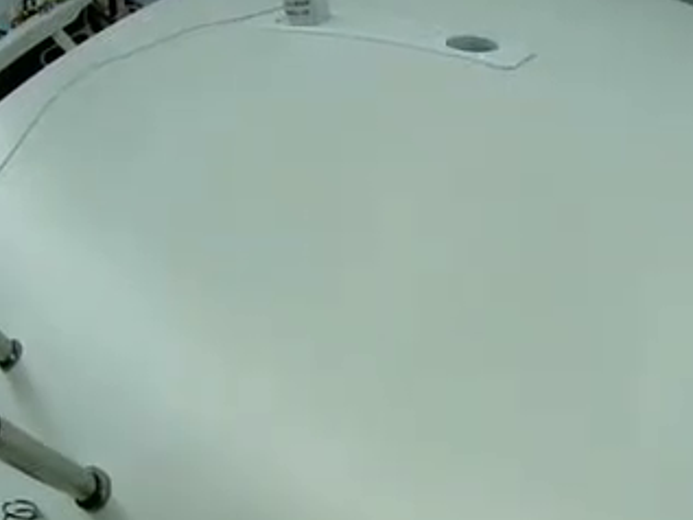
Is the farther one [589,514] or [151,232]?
[151,232]

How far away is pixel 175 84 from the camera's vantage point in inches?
14.28

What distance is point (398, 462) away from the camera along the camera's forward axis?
0.129 m

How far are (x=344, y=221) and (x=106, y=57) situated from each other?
1.681 ft

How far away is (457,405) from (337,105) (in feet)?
0.680

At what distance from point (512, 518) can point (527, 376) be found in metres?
0.049

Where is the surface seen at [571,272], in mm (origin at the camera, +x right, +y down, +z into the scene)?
(89, 2, 169)

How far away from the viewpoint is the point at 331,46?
14.19 inches

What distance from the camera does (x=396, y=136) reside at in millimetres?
248

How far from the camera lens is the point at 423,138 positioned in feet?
0.801

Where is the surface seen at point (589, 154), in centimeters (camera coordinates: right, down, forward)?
(12.8, -6.4, 22.4)

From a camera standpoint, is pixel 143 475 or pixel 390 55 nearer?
pixel 143 475

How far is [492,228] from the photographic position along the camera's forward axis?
19.1 centimetres

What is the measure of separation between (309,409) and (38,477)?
9.5 centimetres

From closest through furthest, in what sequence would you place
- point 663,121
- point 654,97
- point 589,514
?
point 589,514
point 663,121
point 654,97

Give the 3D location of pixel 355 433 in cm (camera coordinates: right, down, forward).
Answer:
(0.2, 5.4, 13.7)

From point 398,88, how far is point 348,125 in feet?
0.180

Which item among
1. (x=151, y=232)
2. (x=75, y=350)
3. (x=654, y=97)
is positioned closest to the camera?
(x=75, y=350)

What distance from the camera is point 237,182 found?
0.238 m

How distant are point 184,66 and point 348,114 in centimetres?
22.0

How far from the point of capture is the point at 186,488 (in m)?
0.132

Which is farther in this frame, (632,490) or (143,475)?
(143,475)

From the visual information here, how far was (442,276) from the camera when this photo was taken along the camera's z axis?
0.576ft
